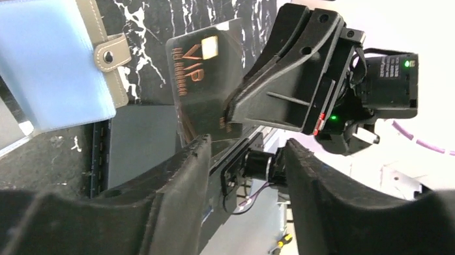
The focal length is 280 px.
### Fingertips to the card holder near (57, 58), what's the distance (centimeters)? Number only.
15.3

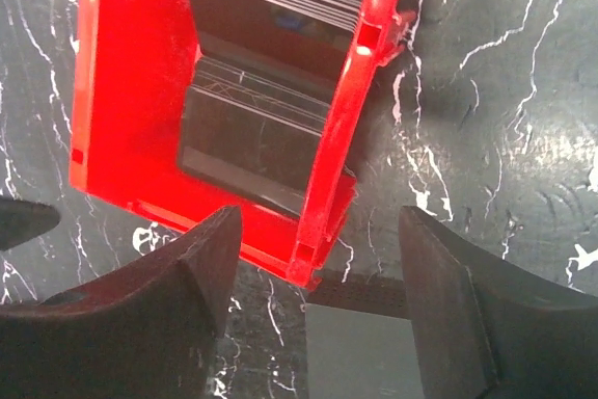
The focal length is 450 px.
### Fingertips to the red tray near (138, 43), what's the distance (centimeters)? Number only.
12.1

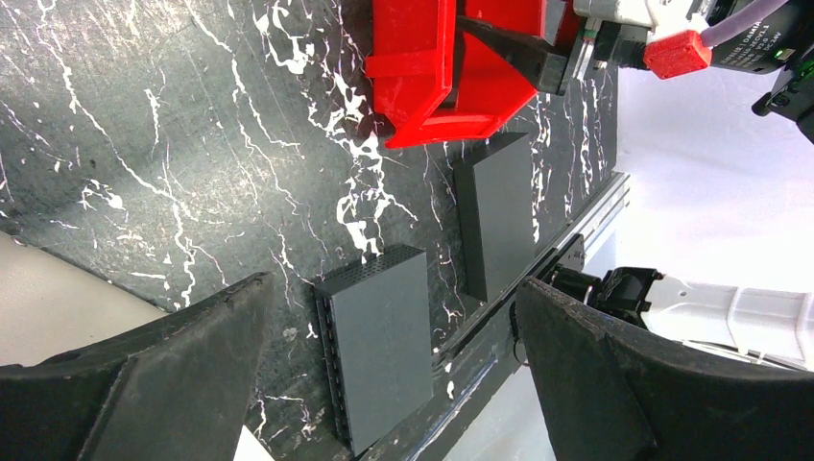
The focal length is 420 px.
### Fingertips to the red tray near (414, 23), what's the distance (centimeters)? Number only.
18.8

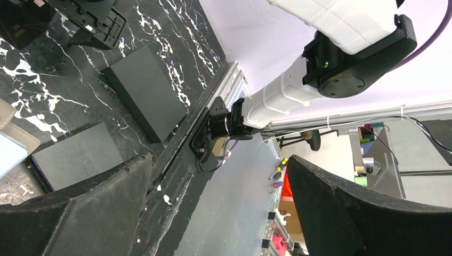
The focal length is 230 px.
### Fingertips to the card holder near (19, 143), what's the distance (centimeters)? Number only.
24.0

